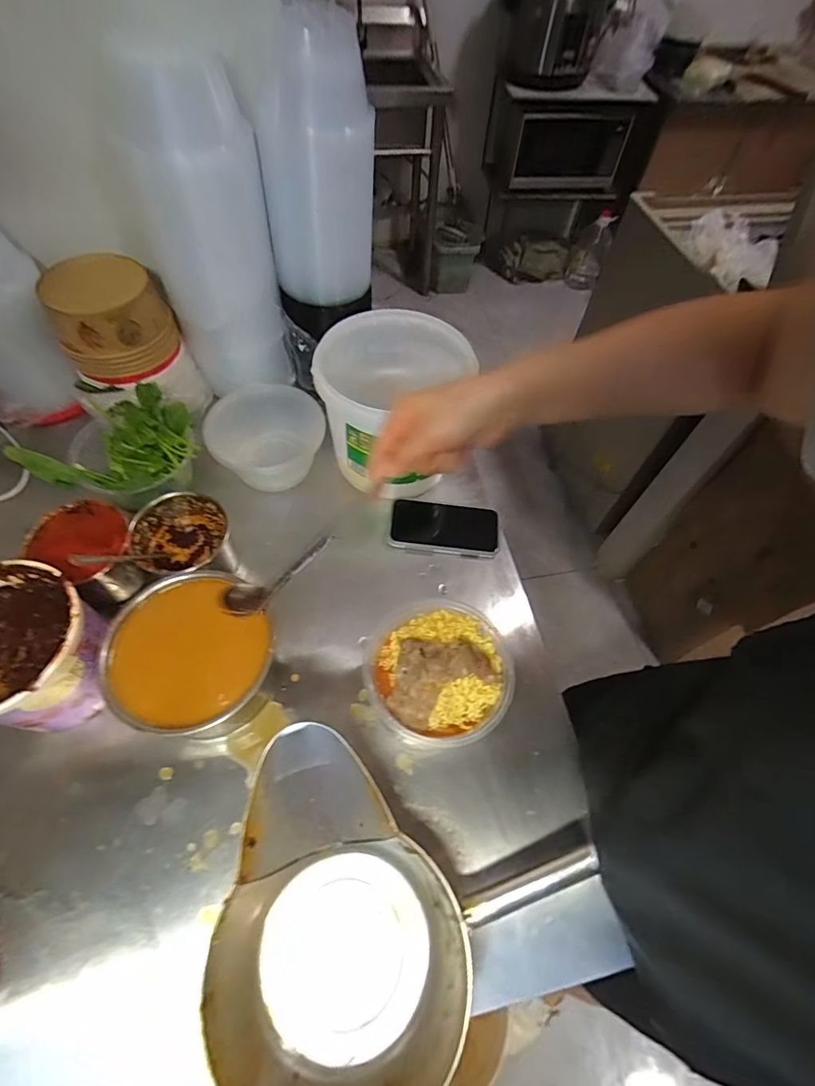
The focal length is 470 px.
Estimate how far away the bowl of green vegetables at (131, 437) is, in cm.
67.2
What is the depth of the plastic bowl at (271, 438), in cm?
72.6
